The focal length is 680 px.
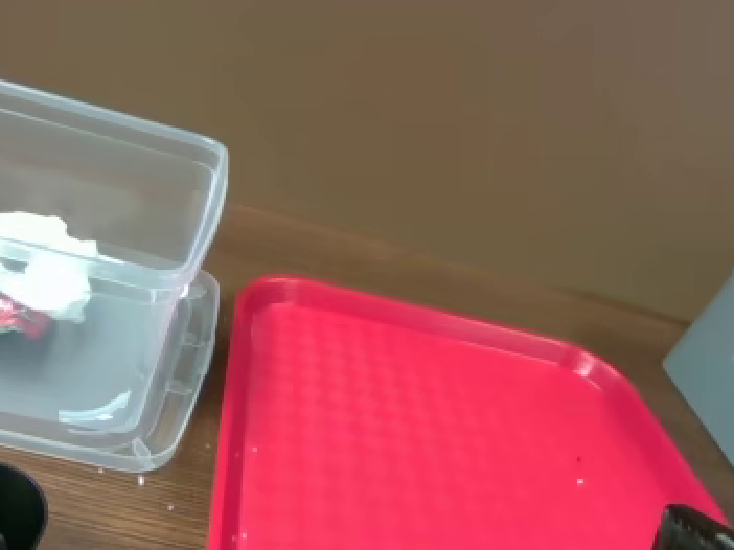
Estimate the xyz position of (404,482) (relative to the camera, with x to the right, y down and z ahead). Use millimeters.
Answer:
(20, 110, 360)

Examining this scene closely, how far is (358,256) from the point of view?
1.936 ft

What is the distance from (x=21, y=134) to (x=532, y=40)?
39.1 centimetres

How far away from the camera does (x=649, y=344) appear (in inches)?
24.87

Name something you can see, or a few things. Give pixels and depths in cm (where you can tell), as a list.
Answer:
- red tray (431, 469): 37.5 cm
- clear tub (162, 197)

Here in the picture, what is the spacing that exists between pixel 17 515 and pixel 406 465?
20.1 cm

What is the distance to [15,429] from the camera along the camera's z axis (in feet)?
0.982

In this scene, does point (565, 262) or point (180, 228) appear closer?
point (180, 228)

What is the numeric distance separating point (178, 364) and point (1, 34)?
13.41 inches

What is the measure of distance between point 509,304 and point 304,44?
27.9 cm

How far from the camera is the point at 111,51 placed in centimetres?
53.7

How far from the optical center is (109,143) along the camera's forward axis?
40.8cm

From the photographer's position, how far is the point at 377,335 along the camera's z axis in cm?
47.8

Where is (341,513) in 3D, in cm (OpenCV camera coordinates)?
(-1.3, 11.6, 32.6)

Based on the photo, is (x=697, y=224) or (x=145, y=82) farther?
(x=697, y=224)

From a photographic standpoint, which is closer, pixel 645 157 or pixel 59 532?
pixel 59 532

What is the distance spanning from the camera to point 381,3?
0.538 meters

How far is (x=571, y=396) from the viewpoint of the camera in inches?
19.50
